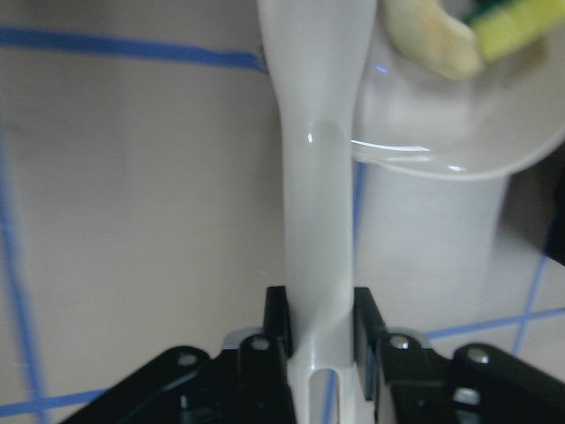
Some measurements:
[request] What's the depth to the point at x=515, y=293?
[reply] 17.1 inches
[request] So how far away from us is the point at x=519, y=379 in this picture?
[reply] 3.8 inches
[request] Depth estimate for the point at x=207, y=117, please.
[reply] 10.2 inches
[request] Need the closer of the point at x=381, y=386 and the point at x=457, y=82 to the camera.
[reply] The point at x=381, y=386
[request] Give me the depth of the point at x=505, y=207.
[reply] 15.1 inches
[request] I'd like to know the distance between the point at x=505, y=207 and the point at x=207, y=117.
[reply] 11.3 inches
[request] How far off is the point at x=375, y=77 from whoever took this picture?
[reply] 11.4 inches
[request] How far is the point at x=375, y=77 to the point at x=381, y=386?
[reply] 9.3 inches
